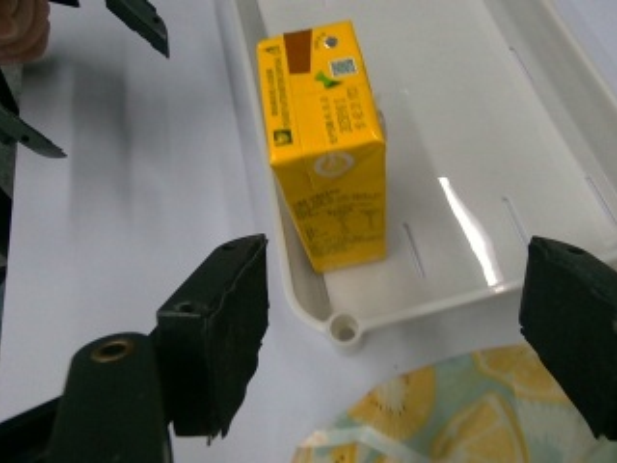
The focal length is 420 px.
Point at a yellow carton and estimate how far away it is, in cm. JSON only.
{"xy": [324, 134], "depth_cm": 14.7}
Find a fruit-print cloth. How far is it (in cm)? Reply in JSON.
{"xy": [479, 409], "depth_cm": 14.7}
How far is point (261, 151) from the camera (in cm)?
28.1
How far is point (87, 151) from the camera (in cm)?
28.5
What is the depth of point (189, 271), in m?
0.25
